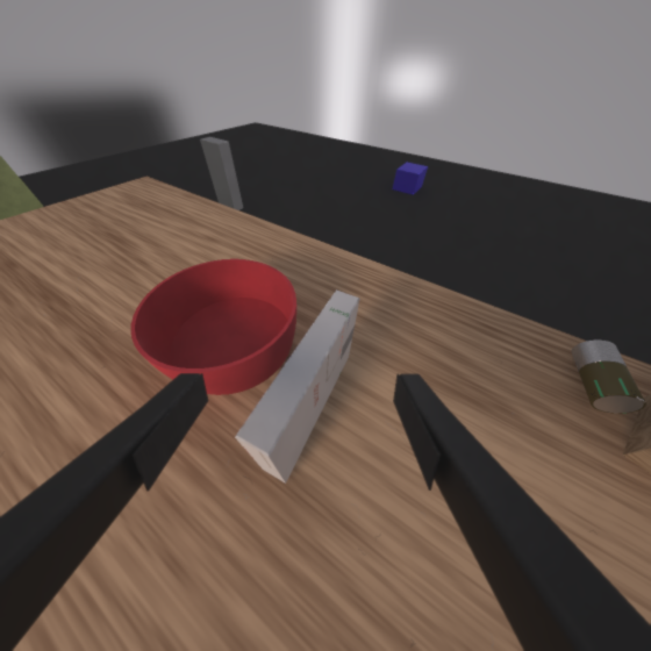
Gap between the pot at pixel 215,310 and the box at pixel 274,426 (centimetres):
2.3
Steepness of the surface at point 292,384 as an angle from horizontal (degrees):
0
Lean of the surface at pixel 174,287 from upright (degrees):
3
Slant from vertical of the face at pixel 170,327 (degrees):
12
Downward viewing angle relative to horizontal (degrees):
50
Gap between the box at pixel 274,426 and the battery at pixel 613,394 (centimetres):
17.9
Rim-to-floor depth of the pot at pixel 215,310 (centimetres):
4.0
